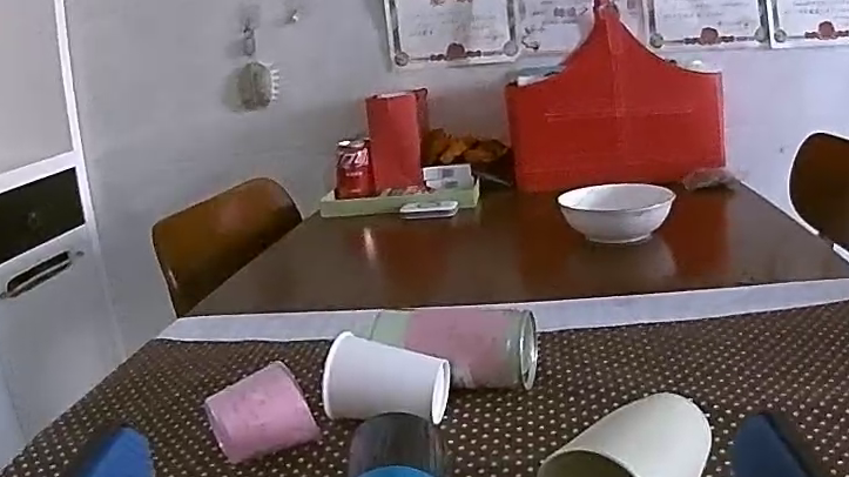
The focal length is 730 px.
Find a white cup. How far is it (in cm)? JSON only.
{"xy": [383, 378], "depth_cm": 55.8}
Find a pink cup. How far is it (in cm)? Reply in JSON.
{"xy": [262, 411], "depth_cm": 52.2}
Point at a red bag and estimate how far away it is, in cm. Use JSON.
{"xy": [615, 130], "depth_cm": 133.8}
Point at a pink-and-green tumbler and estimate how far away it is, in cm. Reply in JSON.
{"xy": [458, 344], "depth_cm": 60.3}
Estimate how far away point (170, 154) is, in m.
1.683
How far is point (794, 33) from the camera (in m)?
1.439
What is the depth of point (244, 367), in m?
0.711
